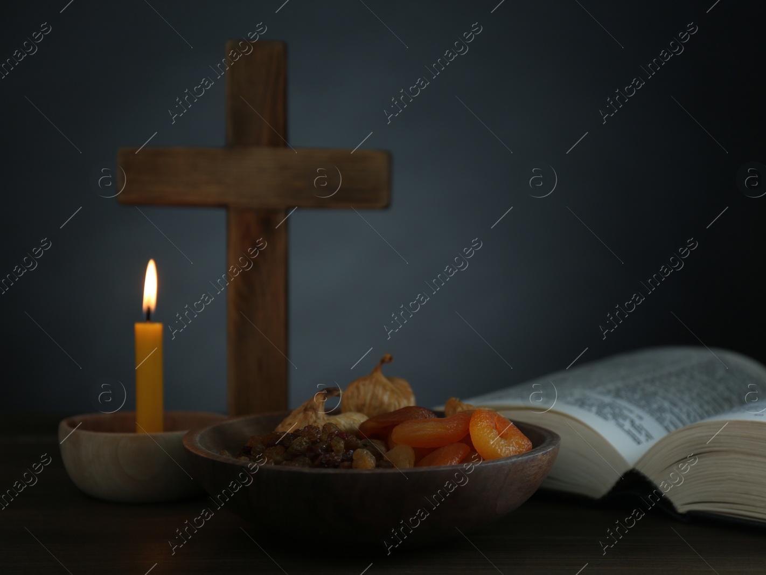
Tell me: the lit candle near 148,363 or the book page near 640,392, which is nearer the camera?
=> The lit candle is closer to the camera.
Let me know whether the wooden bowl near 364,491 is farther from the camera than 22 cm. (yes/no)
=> yes
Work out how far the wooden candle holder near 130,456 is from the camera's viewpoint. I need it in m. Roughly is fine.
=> Roughly 0.56 m from the viewpoint.
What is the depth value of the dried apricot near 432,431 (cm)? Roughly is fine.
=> Somewhere near 52 cm.
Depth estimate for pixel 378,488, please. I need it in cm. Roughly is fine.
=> Approximately 47 cm.
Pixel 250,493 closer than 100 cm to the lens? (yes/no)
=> yes
